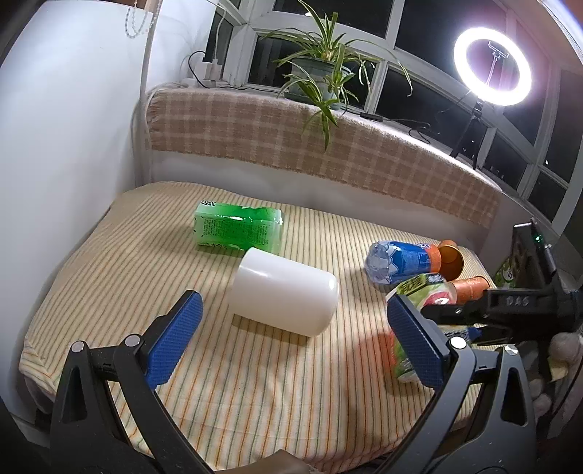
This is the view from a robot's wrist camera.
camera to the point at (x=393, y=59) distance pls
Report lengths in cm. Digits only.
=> 79.3
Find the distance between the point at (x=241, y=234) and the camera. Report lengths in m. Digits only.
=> 0.282
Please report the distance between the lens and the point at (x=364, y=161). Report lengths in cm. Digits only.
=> 42.0
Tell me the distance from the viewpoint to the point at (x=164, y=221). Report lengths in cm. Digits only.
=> 32.2
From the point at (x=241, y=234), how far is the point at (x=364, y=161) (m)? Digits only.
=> 0.291
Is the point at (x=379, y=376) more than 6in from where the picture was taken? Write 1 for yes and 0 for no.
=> 1
